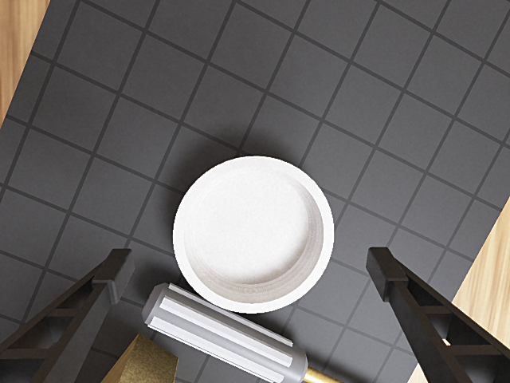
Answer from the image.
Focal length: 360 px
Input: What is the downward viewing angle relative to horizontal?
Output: 80°
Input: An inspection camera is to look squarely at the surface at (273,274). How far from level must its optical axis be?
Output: 89°
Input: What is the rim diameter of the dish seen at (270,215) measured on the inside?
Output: 5.7cm
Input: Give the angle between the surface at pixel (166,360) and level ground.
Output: 90°
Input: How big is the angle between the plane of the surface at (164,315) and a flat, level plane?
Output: 7°
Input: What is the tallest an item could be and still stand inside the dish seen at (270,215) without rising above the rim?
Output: 1.2cm
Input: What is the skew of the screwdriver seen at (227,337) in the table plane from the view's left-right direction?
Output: 29°
